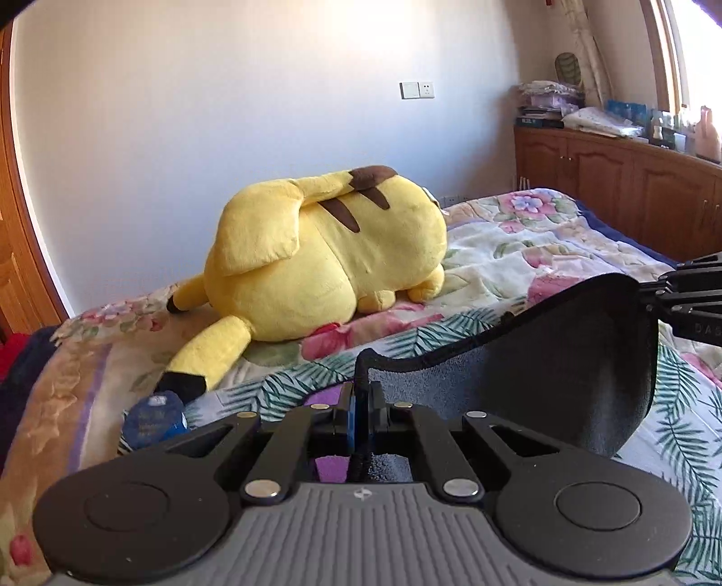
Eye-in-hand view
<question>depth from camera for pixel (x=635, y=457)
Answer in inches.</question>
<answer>7.9 in</answer>
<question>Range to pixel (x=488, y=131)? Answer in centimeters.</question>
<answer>142.4 cm</answer>
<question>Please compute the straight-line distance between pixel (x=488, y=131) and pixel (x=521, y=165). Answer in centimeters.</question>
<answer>26.2 cm</answer>
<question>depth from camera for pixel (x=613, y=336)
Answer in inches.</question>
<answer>7.7 in</answer>
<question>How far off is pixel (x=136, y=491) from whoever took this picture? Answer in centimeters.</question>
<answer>5.0 cm</answer>
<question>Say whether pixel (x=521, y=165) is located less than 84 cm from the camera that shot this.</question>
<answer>no</answer>
